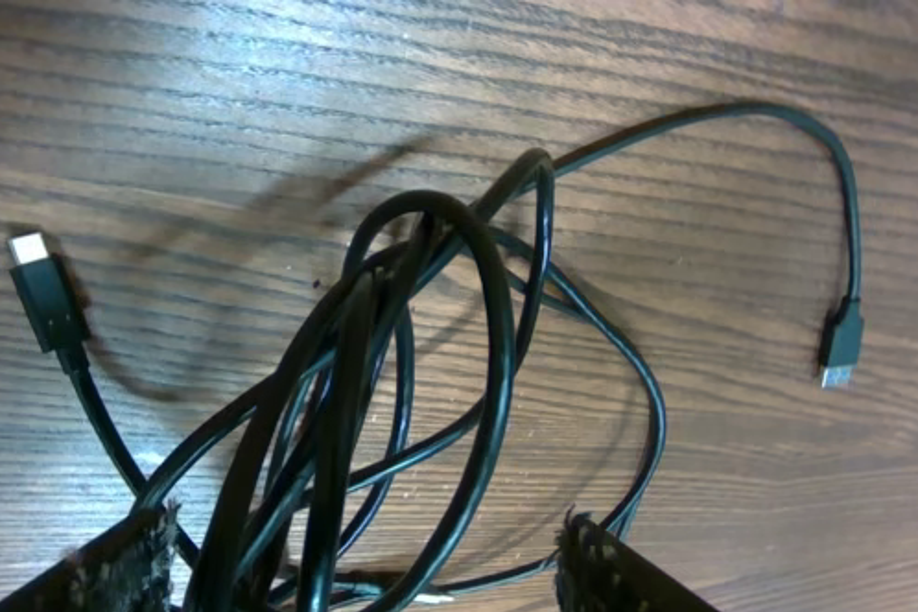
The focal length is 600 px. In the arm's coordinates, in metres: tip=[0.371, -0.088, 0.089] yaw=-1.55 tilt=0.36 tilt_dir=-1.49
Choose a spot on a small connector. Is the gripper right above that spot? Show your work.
Small connector: pixel (839, 353)
Going straight down, the gripper lands at: (253, 314)
Gap right in the image ~ 0.274 m
Gap up in the image ~ -0.055 m
Image right, in the arm's axes = (cos(yaw), sin(yaw)) = (cos(-1.55), sin(-1.55)) = (0.021, -1.000)
Image up, in the arm's axes = (-sin(yaw), cos(yaw)) = (1.000, 0.021)
Move = gap right * image right + gap up * image up = 0.274 * (0.021, -1.000) + (-0.055) * (1.000, 0.021) = (-0.049, -0.275) m
Goal = tip + move = (0.371, -0.088) + (-0.049, -0.275) = (0.322, -0.363) m
Length of the move = sqrt((-0.049)**2 + (-0.275)**2) = 0.279 m
Lined up (within 0.02 m)? 0.279 >= 0.02, so no
